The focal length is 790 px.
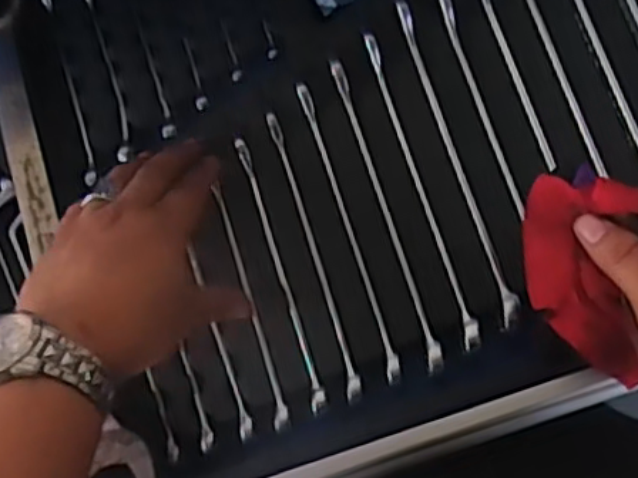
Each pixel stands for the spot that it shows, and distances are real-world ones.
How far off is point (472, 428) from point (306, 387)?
0.10m

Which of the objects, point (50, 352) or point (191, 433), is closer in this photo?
point (50, 352)

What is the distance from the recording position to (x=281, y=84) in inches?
20.70

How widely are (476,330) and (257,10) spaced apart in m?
0.26

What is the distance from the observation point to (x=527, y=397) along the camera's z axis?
0.47m

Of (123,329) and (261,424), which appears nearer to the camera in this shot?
(123,329)

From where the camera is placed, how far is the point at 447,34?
524 mm

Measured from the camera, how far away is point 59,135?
523 mm

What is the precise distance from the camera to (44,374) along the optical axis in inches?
14.46

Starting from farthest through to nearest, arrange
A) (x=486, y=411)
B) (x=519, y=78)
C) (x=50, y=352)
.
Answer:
(x=519, y=78) > (x=486, y=411) > (x=50, y=352)

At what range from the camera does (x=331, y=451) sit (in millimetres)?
473

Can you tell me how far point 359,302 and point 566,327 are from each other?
12.8 cm

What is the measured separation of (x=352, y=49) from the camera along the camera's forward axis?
1.725ft

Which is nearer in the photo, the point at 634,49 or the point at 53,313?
the point at 53,313

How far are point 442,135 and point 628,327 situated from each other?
0.17 meters

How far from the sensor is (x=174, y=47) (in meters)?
0.54

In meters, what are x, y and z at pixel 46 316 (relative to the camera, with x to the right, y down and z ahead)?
(-0.130, 0.037, 0.386)

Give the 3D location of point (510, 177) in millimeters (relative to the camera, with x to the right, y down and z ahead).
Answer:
(122, -39, 499)

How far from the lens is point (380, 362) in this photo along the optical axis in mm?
483

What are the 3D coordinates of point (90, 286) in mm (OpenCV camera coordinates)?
(-114, 24, 401)

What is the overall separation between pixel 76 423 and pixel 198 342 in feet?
0.43

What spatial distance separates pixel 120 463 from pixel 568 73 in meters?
0.37

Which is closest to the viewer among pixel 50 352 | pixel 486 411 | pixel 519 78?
pixel 50 352
